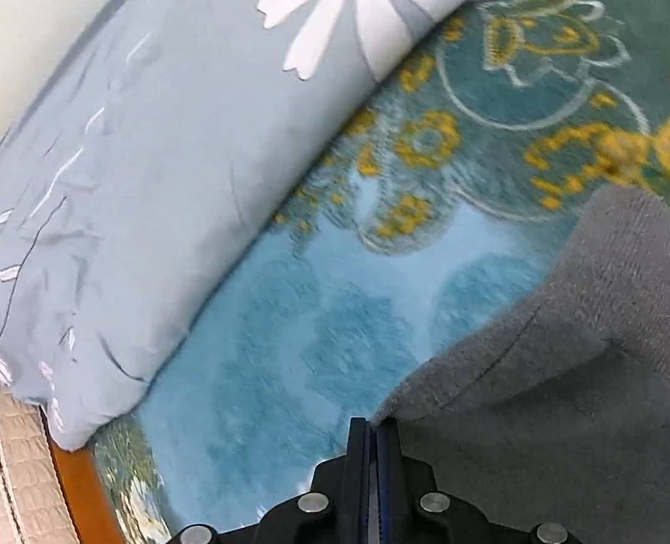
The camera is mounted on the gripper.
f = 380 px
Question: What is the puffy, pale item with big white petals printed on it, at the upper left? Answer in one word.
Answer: Pillow

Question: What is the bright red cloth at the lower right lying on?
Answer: The cloth at the lower right is dark grey, not red, and it lies on a blue patterned fabric.

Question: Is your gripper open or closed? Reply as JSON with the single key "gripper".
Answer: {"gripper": "closed"}

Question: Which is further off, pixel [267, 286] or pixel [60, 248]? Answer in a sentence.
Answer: Between pixel [267, 286] and pixel [60, 248], the more distant from the lens is pixel [60, 248].

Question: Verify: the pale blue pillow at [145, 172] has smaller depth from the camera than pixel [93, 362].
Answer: Yes

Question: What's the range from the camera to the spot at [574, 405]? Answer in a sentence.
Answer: The spot at [574, 405] lies at roughly 12.2 centimeters from the camera.

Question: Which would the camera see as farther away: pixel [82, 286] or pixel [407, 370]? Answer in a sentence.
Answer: Of the pair pixel [82, 286] and pixel [407, 370], the one farther out is pixel [82, 286].

